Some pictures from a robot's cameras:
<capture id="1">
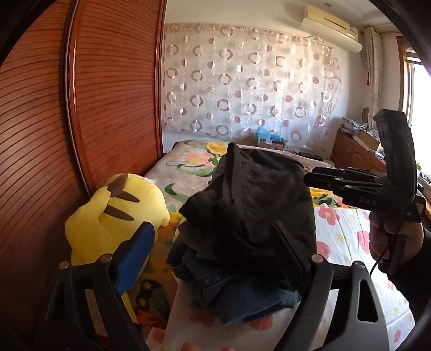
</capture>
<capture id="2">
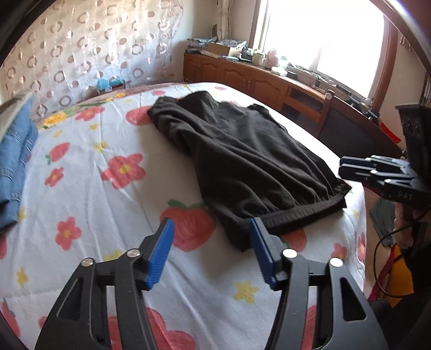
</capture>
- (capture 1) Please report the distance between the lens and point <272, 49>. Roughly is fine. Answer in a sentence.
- The camera is 52 inches from point <272, 49>.
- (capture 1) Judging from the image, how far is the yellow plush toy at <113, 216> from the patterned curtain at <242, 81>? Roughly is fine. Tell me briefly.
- Around 71 inches, point to point.
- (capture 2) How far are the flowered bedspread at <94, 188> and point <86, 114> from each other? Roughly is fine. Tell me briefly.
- Close to 8 inches.
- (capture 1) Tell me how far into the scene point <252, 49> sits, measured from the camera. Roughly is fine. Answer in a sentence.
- I'd say 53 inches.
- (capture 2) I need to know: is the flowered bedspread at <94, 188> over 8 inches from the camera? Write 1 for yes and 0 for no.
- 0
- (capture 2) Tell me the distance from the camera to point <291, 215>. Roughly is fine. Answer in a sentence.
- The camera is 6 inches from point <291, 215>.
